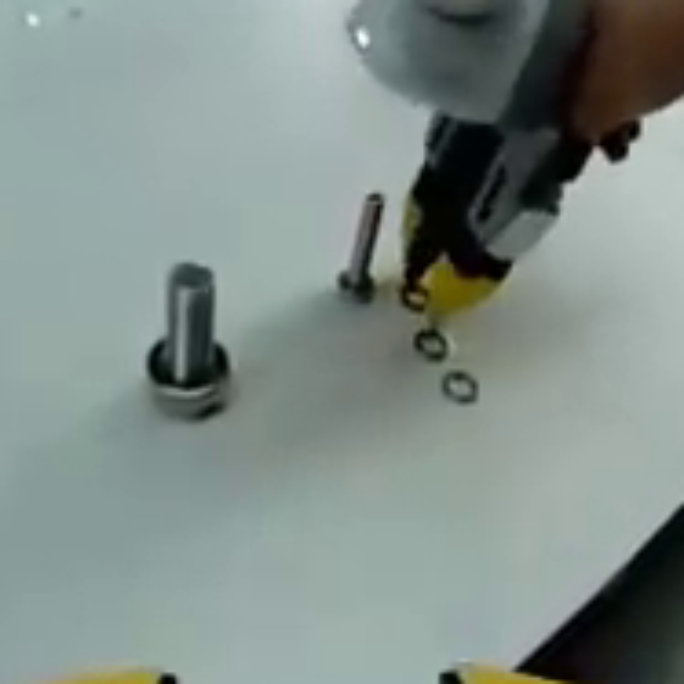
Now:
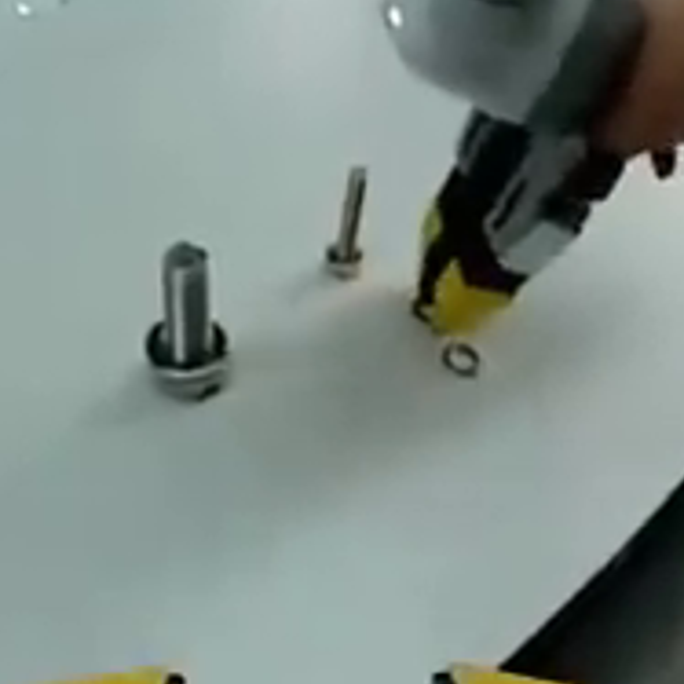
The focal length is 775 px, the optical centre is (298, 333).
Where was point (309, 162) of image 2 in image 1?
[316, 183]
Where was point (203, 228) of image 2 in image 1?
[209, 249]
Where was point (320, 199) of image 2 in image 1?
[330, 223]
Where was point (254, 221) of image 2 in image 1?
[261, 242]
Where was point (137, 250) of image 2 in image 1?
[139, 266]
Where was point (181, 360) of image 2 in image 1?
[182, 378]
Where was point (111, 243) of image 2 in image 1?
[116, 256]
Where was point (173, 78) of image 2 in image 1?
[182, 95]
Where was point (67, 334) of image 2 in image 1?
[71, 345]
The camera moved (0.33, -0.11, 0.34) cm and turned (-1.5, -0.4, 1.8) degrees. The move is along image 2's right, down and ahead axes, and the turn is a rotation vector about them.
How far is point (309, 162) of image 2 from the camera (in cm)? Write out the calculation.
Same point in image 1: (316, 183)
Lens distortion: small
With the camera's turn undone = (316, 183) rotated by (1.5, 0.4, -1.8) degrees = (316, 161)
Shift in x = 316 - 309 = 7 px, too small to triangulate
Depth by eye ≈ 45.6 cm
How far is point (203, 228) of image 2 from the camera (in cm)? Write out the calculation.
Same point in image 1: (209, 249)
Lens distortion: small
With the camera's turn undone = (209, 249) rotated by (1.5, 0.4, -1.8) degrees = (211, 231)
Shift in x = 211 - 203 = 8 px, too small to triangulate
Depth by eye ≈ 40.7 cm
